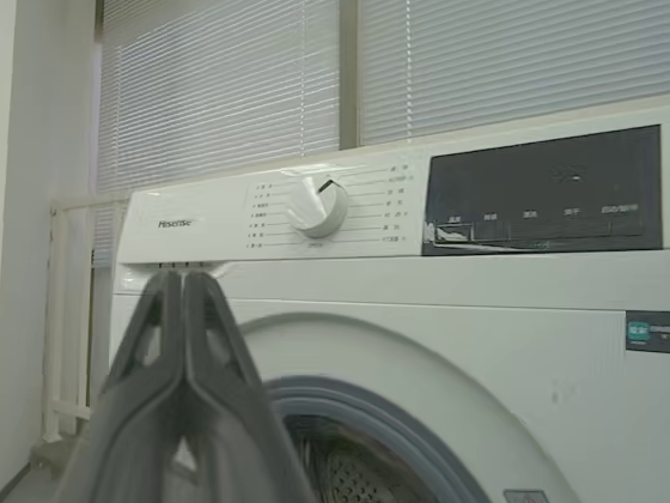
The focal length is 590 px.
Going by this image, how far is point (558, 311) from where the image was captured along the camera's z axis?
0.426 meters

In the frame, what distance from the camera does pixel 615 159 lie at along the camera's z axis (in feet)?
1.379

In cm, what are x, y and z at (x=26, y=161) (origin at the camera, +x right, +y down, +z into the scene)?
(-89.2, -25.9, 157.6)

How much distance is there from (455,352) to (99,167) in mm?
1673

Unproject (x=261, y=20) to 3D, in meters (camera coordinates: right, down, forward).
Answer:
(-0.184, -0.613, 1.536)

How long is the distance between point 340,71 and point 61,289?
107.3 cm

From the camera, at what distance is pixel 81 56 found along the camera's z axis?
185.2 cm

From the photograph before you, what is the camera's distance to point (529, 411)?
1.416ft

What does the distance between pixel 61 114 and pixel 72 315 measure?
2.179 ft

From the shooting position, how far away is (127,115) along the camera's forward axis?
5.889 feet

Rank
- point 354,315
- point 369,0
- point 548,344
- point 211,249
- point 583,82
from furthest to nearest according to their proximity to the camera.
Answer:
point 369,0 → point 583,82 → point 211,249 → point 354,315 → point 548,344

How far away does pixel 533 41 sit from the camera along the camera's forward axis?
3.936ft

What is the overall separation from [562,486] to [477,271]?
0.139 metres

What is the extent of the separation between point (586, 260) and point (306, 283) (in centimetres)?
20.5

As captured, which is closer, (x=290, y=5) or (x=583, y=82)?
(x=583, y=82)

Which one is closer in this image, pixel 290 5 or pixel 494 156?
pixel 494 156

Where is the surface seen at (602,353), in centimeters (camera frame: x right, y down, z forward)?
(15.3, 5.9, 41.2)

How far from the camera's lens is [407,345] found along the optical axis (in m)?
0.478

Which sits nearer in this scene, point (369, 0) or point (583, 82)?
point (583, 82)

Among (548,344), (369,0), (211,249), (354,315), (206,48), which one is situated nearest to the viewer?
(548,344)

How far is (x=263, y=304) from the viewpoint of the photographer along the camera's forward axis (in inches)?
21.44

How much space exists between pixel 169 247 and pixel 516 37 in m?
0.881

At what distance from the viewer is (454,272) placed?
462mm
